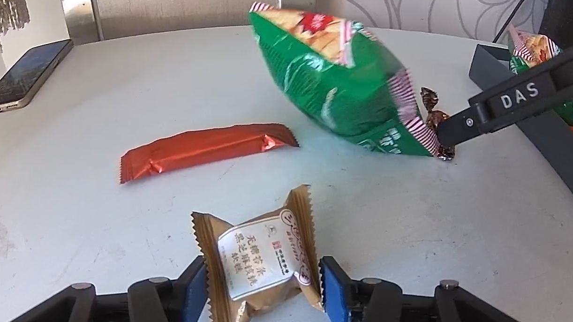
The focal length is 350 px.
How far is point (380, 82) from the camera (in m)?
0.18
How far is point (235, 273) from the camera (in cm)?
13.7
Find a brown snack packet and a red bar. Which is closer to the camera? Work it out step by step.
Brown snack packet: at (261, 264), depth ≈ 13.6 cm
Red bar: at (205, 146), depth ≈ 22.3 cm
Depths: 13.6 < 22.3
Closer to the camera: brown snack packet
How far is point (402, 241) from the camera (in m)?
0.18
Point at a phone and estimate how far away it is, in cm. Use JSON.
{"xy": [26, 76], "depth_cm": 32.7}
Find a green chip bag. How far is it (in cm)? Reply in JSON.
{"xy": [337, 86], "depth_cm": 18.5}
